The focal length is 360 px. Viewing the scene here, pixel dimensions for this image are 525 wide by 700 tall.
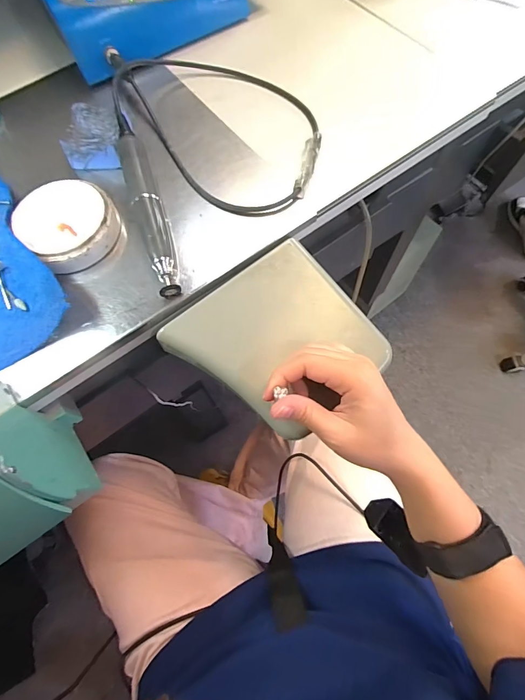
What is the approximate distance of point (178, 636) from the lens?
415 millimetres

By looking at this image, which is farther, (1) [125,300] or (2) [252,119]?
(2) [252,119]

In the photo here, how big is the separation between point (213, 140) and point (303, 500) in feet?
1.57

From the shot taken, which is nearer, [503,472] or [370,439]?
[370,439]

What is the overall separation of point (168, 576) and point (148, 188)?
0.48 meters

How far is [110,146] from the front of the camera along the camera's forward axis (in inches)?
13.78

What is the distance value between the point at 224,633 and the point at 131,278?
371mm

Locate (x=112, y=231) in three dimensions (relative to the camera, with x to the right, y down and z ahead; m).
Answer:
(-0.139, -0.109, 0.329)

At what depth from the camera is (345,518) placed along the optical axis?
1.523 feet

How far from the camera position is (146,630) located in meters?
0.44

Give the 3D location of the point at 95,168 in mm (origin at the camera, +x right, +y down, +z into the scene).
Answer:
(-174, -188, 370)

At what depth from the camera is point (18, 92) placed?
0.45m

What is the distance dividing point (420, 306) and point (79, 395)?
45.33 inches

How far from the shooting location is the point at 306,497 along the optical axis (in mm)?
521

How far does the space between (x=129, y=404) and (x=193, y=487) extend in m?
0.33

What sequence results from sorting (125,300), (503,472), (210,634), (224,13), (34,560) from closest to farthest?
1. (125,300)
2. (210,634)
3. (224,13)
4. (34,560)
5. (503,472)

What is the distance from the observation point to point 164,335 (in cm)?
30.7

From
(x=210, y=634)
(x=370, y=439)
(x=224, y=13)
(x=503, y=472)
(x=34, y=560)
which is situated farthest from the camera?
(x=503, y=472)

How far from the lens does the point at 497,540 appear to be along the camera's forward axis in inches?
9.92

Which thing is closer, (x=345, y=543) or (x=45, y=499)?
(x=45, y=499)

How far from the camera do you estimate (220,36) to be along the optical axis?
0.45m

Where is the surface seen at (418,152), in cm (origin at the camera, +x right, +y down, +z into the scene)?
(16.6, -21.0, 37.7)

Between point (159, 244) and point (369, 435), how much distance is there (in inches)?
9.15
